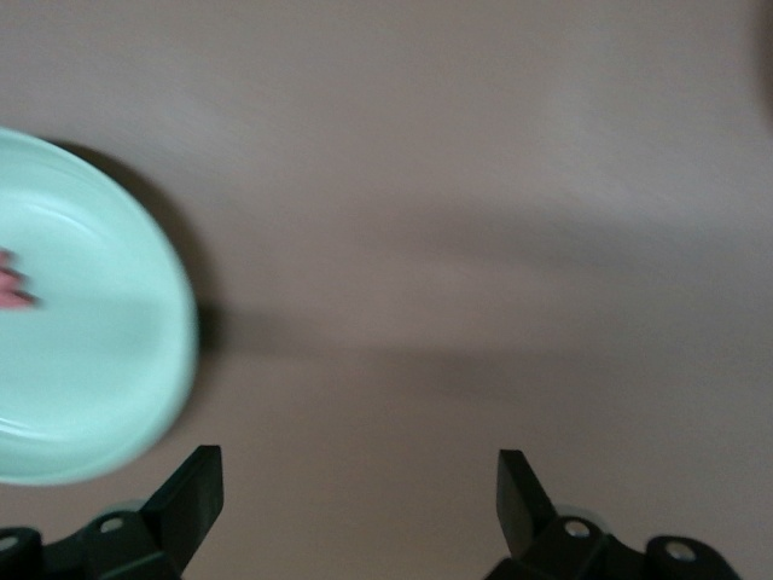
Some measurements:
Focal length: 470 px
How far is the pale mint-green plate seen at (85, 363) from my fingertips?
21 centimetres
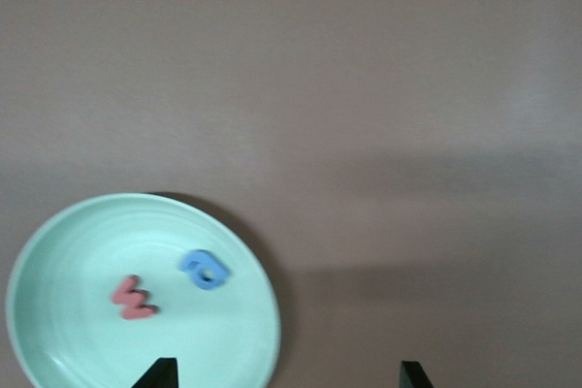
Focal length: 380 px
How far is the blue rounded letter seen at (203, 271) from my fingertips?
15 centimetres
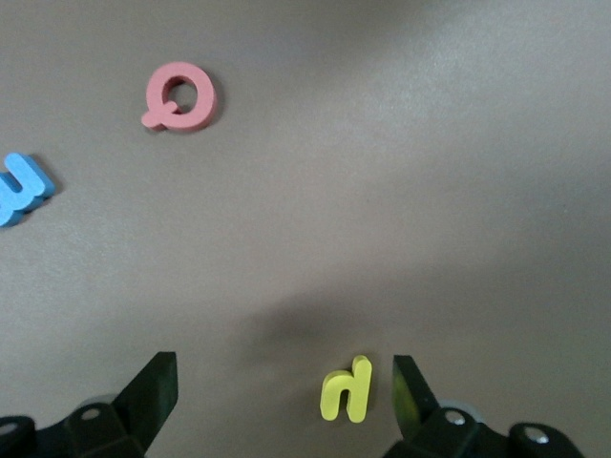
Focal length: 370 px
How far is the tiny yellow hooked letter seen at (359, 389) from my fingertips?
5 centimetres
